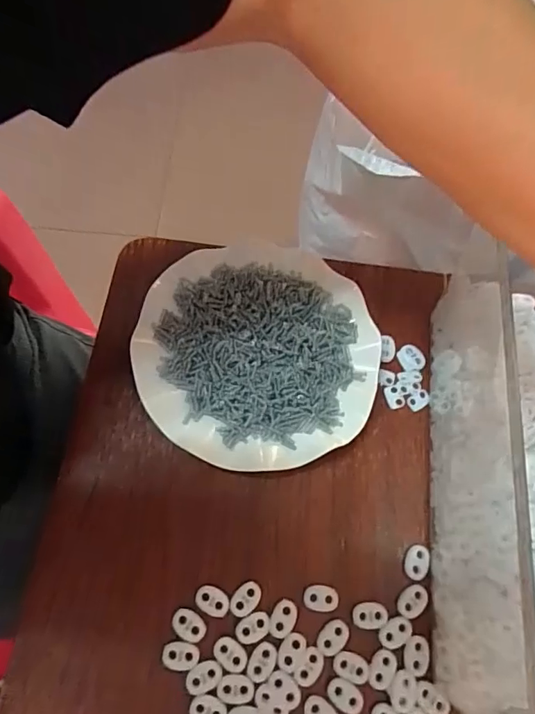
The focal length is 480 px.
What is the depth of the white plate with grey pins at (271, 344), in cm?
37.4
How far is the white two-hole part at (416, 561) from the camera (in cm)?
33.2
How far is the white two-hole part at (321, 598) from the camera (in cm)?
32.1
